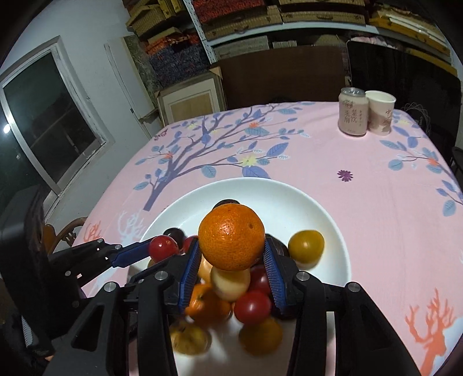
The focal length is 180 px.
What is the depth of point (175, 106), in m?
1.288
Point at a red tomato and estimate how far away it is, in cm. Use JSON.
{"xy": [253, 307], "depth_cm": 11.4}
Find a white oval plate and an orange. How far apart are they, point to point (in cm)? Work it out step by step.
White oval plate: pixel (285, 209), depth ≈ 21.3 cm
Orange: pixel (230, 232), depth ≈ 10.3 cm
Offset across the image ≈ 6.6 cm
Depth offset = 21.3 - 10.3 = 11.0 cm
Distance = √(offset across the image² + depth offset²) = √(6.6² + 11.0²) = 12.8 cm
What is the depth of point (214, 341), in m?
0.140
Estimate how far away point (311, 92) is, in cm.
91.6
